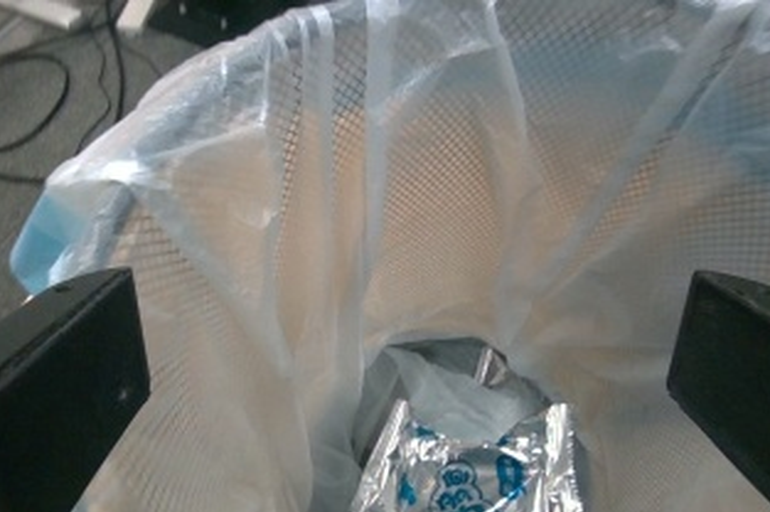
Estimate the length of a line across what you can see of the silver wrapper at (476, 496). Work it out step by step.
True size: about 13.6 cm
Edge pixels: (357, 496), (576, 496)
Size in pixels = 576 - 357 = 219 px
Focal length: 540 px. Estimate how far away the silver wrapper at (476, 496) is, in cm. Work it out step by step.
Distance = focal length * true size / size in pixels = 540 * 13.6 / 219 = 33.5 cm
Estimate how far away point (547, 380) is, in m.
0.347
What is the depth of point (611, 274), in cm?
25.2
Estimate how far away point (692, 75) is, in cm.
17.0
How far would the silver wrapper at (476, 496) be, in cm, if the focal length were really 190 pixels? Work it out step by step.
Distance = focal length * true size / size in pixels = 190 * 13.6 / 219 = 11.8 cm
